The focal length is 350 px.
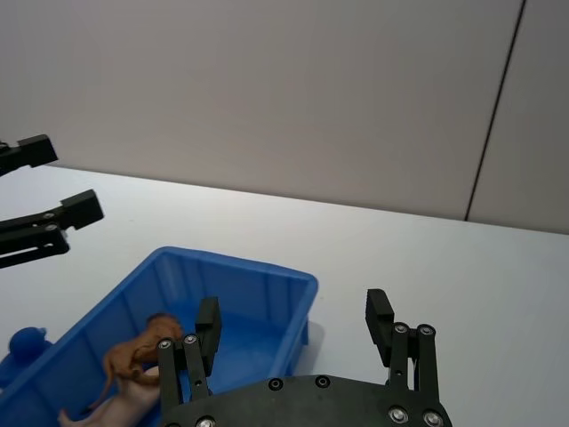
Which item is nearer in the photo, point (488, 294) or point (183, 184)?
point (488, 294)

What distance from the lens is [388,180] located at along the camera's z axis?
53.5 centimetres

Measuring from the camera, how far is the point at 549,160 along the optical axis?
450mm

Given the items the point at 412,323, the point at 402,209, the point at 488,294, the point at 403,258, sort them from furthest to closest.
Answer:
the point at 402,209, the point at 403,258, the point at 488,294, the point at 412,323

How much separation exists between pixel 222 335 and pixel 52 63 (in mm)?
568

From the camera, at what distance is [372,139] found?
509 millimetres

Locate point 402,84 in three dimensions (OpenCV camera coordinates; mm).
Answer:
(157, -170, 460)

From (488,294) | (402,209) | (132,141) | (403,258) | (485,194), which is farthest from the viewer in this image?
(132,141)

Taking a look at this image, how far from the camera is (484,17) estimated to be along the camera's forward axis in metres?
0.397

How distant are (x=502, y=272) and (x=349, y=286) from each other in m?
0.189

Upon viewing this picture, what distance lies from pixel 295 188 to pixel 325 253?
161mm

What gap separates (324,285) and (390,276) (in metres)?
0.083

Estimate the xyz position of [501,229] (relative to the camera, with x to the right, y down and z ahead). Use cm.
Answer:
(30.9, 2.3, 49.1)

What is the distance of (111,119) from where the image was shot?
628mm

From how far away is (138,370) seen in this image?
0.275 metres

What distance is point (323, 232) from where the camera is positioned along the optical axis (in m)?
0.506

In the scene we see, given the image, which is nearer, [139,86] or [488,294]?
[488,294]

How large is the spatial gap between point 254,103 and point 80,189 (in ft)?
1.198

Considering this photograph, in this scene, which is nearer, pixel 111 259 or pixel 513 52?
pixel 513 52

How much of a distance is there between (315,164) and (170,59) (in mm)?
276

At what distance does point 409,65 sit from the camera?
0.445m

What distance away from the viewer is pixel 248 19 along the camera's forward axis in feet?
1.554

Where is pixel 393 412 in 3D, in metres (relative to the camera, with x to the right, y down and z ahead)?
(0.030, 0.055, 0.096)
